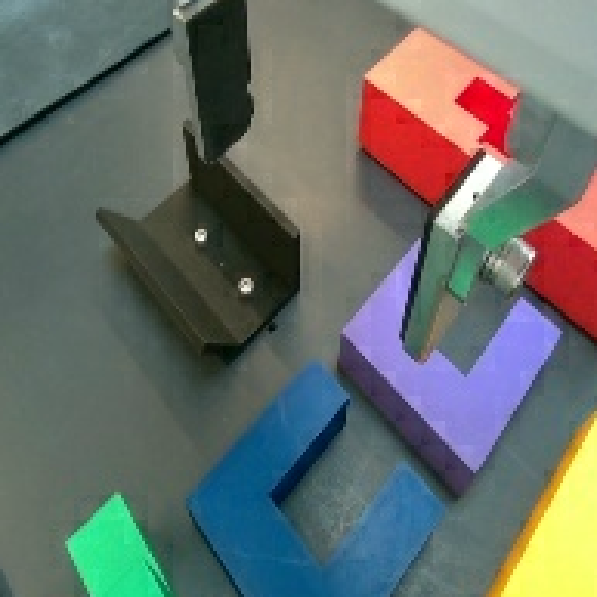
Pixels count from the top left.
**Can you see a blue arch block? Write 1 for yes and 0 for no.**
1

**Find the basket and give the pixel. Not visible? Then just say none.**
none

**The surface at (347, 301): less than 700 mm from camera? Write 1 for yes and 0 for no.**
1

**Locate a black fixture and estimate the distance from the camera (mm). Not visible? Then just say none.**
(205, 261), 356 mm

